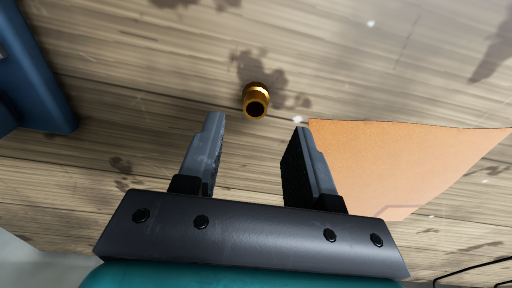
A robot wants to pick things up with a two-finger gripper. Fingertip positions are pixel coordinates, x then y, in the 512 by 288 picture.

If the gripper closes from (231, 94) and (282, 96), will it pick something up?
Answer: Yes

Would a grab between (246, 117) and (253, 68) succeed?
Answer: Yes

